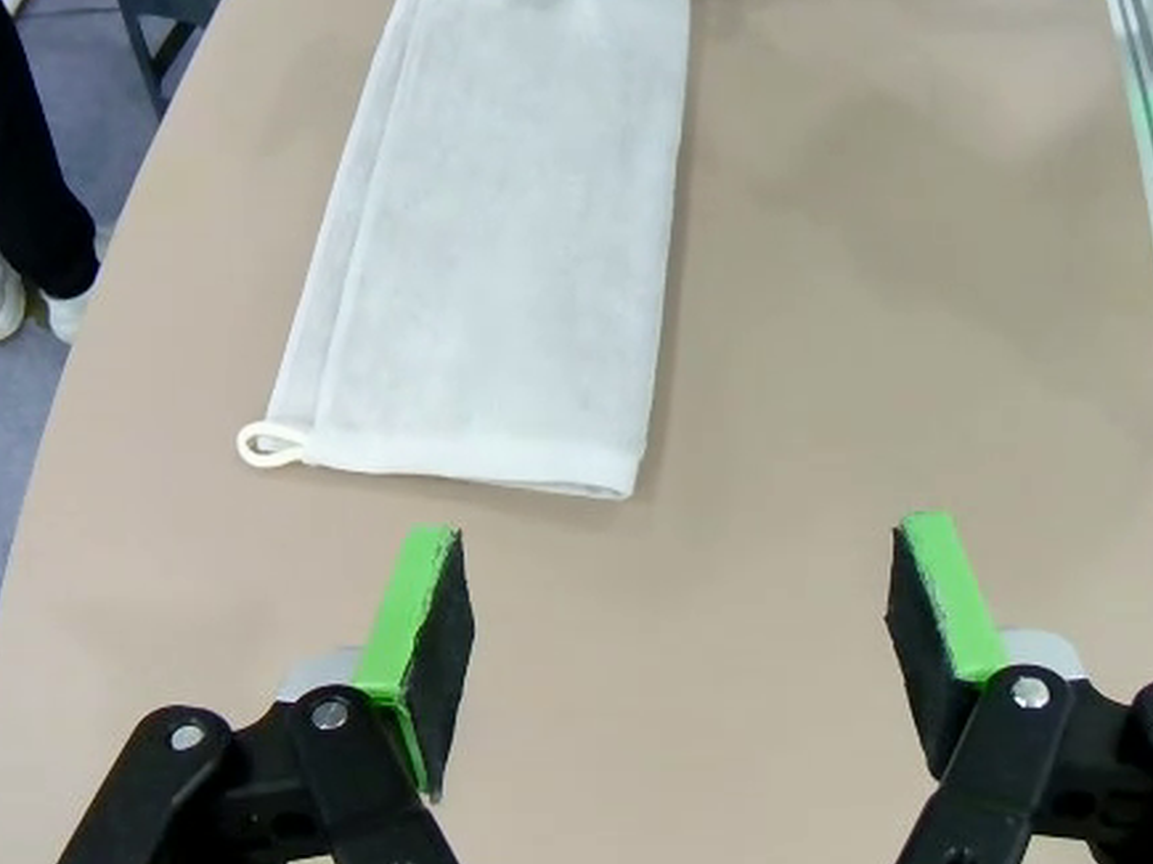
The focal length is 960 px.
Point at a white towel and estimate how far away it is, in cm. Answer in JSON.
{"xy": [478, 322], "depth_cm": 47.6}
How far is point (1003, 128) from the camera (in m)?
0.550
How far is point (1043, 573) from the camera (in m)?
0.430
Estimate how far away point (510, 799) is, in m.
0.377
